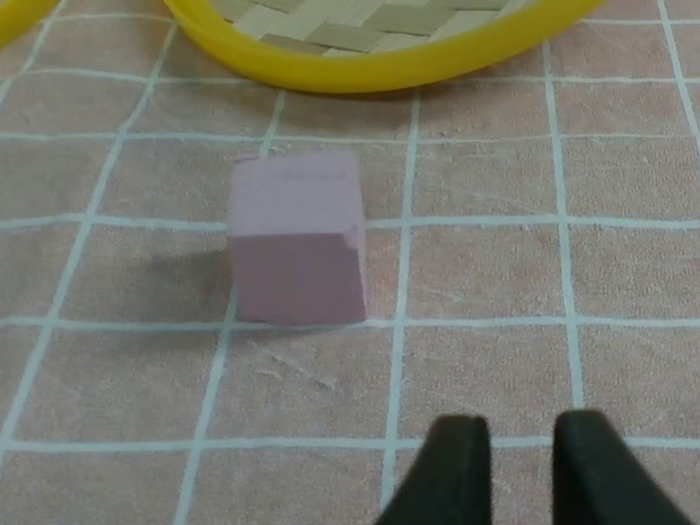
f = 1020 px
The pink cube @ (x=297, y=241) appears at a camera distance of 26.9 centimetres.
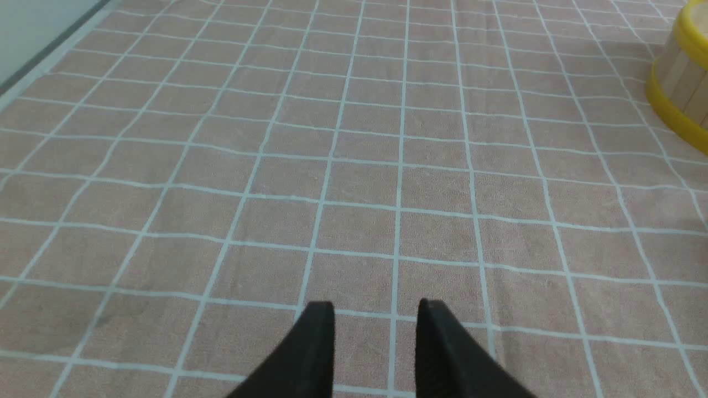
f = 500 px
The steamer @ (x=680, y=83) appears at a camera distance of 39.6 centimetres.
